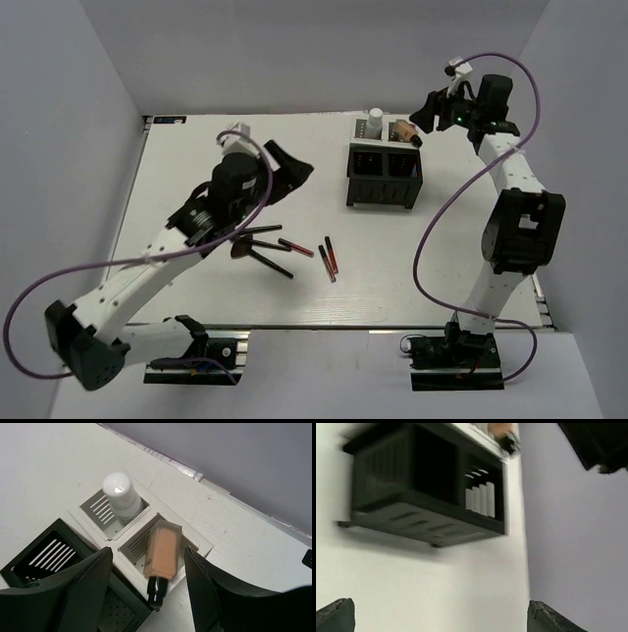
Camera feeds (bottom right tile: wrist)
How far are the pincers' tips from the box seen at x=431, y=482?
About 334 millimetres

